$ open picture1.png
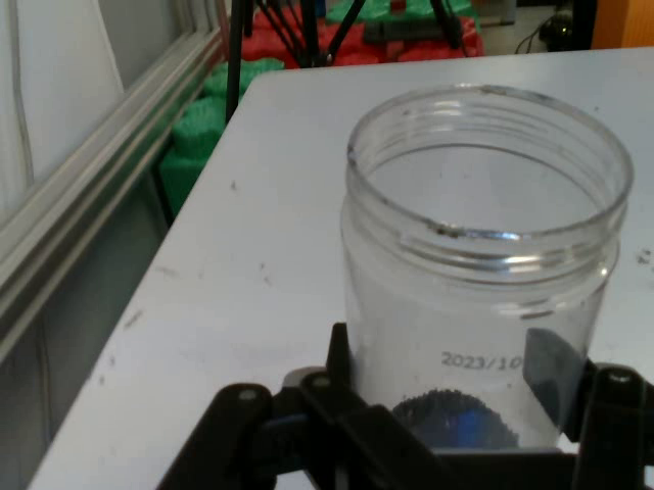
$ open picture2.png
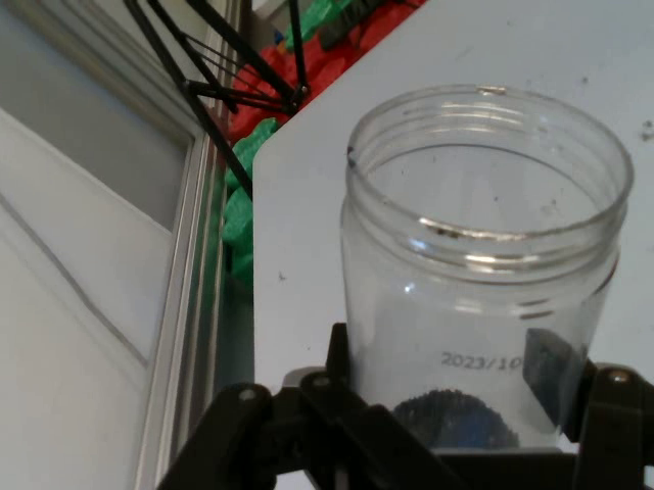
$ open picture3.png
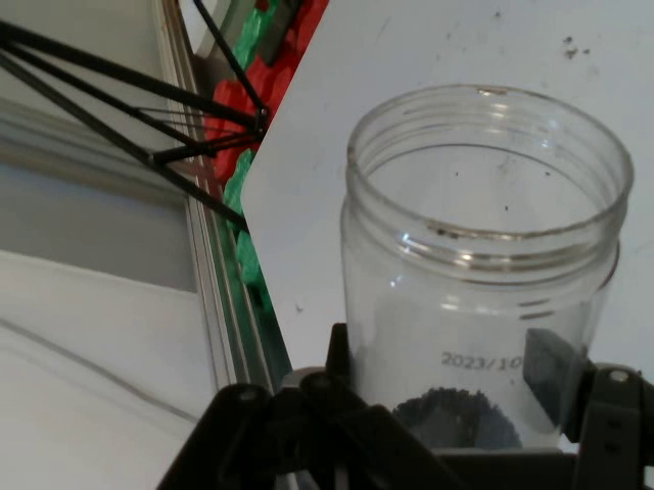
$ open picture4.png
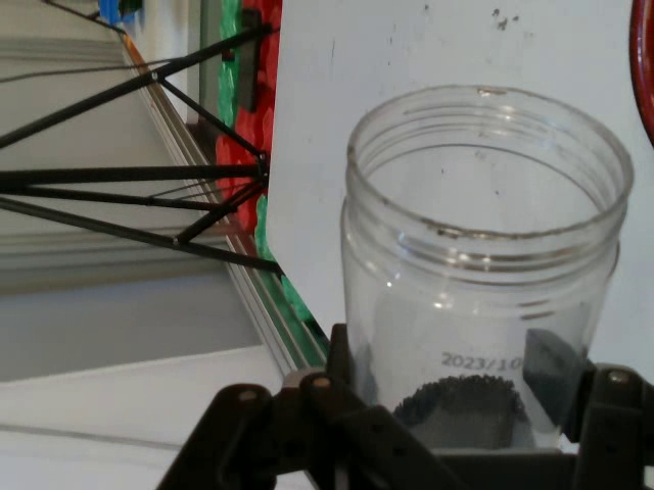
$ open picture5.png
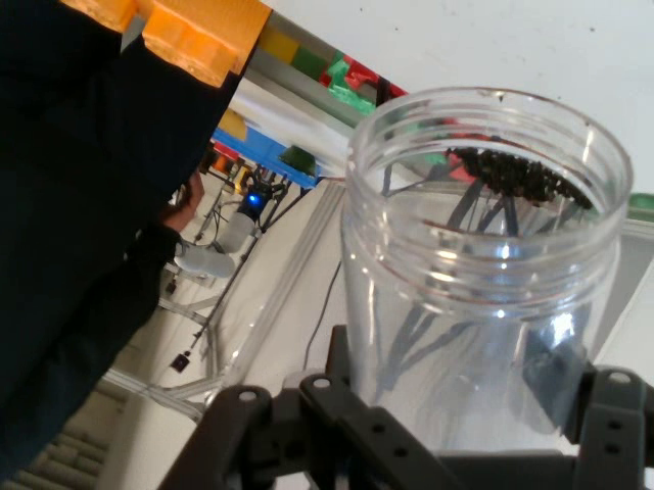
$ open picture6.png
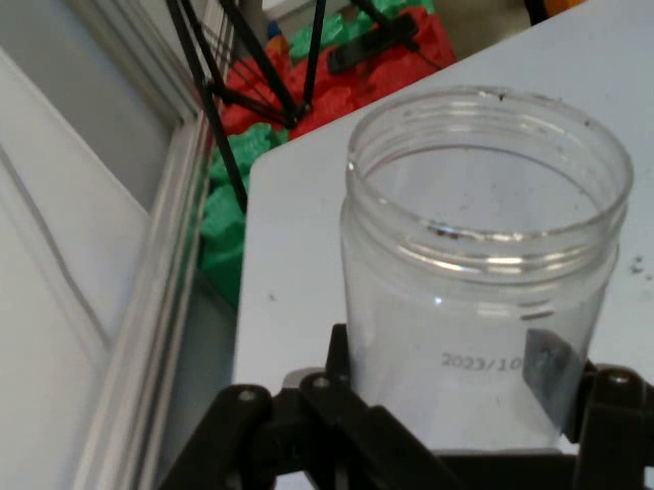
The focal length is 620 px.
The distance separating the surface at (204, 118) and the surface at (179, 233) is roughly 33.2cm.
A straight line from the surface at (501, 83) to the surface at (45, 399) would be 61.1cm long.
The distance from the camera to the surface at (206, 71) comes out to 122.3cm.
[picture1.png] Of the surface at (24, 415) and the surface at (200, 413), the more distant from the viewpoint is the surface at (24, 415).
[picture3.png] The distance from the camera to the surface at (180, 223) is 112.6cm.
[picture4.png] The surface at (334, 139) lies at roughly 62.9cm from the camera.
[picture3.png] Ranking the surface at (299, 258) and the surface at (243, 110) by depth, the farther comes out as the surface at (243, 110).
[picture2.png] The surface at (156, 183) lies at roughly 101.0cm from the camera.
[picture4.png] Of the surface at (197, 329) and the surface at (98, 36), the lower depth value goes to the surface at (197, 329).
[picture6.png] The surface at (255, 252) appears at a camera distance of 71.6cm.
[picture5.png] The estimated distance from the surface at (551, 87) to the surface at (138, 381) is 286.3cm.
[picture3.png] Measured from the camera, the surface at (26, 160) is 101.7cm away.
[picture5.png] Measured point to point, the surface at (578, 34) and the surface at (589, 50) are 2.1cm apart.
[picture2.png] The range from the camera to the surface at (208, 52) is 143.5cm.
